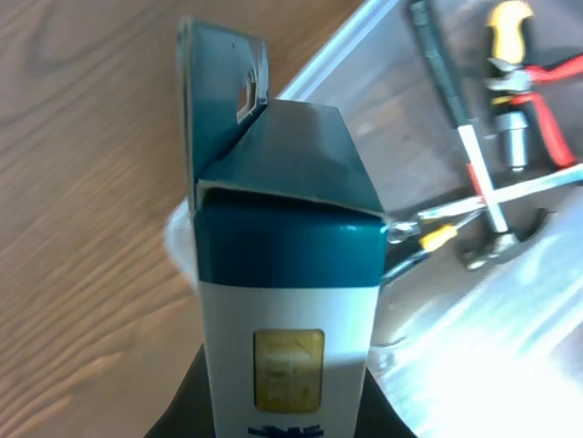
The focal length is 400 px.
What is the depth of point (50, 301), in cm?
34.5
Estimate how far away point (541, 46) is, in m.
0.287
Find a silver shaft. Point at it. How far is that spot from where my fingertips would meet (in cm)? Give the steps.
Where the fingertips would meet: at (294, 359), depth ≈ 9.5 cm
Silver shaft: at (468, 134), depth ≈ 28.1 cm
Ahead = object depth - fingertip depth = 28.1 - 9.5 = 18.6 cm
Right of the fingertips ≈ 12.2 cm
Down from the fingertips ≈ -9.5 cm
Straight-line distance = √(ahead² + right² + down²) = √(18.6² + 12.2² + (-9.5)²) = 24.2 cm
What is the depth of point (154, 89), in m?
0.335
